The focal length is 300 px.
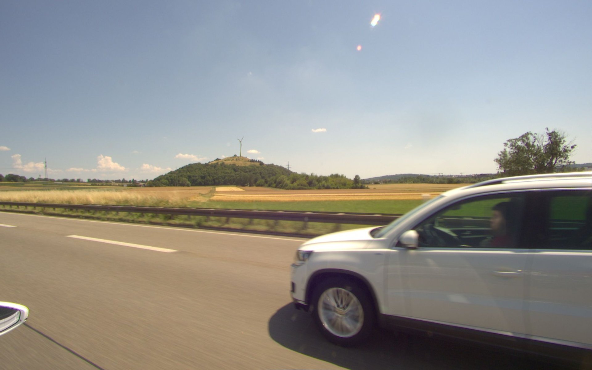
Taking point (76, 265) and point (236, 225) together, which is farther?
point (236, 225)

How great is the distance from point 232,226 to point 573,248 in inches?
450

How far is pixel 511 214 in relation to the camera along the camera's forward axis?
2.45 metres

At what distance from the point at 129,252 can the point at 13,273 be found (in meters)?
2.43

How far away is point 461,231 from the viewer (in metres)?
3.04

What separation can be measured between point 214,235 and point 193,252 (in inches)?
134

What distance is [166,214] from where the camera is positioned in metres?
16.2

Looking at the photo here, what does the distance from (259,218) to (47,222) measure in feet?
40.4

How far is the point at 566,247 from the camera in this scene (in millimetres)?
2986

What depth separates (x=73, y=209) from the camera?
22.1 metres

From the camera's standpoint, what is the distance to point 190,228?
13305mm

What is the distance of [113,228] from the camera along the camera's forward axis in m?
13.2

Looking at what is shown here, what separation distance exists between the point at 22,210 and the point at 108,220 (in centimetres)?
1495

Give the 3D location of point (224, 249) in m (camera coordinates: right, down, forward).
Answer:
(-1.96, 1.55, 8.28)

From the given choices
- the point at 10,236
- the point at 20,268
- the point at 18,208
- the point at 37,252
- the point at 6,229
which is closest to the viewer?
the point at 20,268

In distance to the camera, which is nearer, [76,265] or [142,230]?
[76,265]

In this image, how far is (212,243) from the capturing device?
30.5 ft

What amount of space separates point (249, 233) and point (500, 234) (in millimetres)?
10126

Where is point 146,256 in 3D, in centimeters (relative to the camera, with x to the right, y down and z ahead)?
(-360, 153, 727)

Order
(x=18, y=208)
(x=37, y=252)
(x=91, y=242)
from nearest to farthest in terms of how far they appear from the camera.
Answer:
(x=37, y=252), (x=91, y=242), (x=18, y=208)

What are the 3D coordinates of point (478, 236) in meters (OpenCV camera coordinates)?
(1.53, 0.37, 2.54)

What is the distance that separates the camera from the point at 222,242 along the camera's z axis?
9584 mm

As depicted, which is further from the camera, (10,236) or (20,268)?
(10,236)
